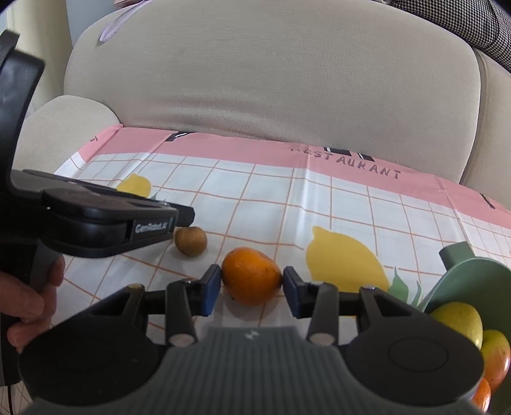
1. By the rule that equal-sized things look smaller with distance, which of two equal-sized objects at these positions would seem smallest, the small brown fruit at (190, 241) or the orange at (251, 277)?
the small brown fruit
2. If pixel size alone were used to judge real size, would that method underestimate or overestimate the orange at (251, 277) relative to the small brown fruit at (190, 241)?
overestimate
